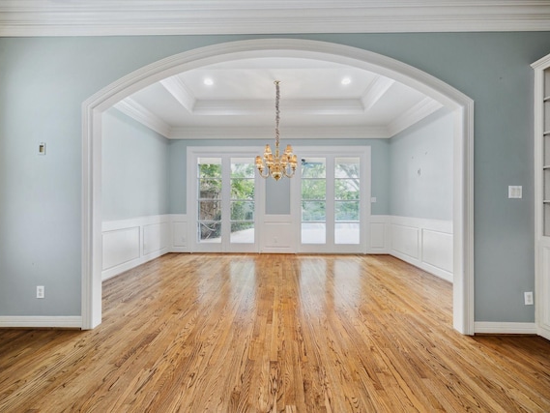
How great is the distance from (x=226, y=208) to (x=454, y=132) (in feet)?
16.6

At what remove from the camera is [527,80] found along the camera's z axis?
111 inches

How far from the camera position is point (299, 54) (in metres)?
2.91

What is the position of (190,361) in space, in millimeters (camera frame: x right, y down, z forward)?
(-614, 1125, 2241)

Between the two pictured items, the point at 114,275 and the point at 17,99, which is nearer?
the point at 17,99

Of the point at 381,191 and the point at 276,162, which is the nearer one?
the point at 276,162

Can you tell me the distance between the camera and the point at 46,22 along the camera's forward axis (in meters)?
2.82

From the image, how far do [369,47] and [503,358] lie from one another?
109 inches

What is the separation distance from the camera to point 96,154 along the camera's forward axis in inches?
115

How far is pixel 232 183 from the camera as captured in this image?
23.3ft

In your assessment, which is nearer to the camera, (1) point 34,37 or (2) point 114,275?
(1) point 34,37

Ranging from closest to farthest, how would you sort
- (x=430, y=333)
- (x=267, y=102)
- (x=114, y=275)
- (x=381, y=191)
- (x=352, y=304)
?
(x=430, y=333)
(x=352, y=304)
(x=114, y=275)
(x=267, y=102)
(x=381, y=191)

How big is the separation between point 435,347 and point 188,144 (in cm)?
613

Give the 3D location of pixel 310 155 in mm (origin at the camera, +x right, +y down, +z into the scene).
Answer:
(805, -1161, 6998)

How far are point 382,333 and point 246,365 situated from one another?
128 cm

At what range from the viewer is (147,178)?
19.6ft

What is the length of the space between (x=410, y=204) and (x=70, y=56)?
5687 mm

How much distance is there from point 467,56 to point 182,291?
4.02m

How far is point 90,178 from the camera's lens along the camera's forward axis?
2857 mm

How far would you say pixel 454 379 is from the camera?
2.06 meters

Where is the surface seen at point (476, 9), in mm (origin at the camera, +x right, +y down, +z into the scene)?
(1790, -1758, 2772)

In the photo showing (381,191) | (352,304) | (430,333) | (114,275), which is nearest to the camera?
(430,333)

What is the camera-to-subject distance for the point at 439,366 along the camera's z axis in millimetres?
2221
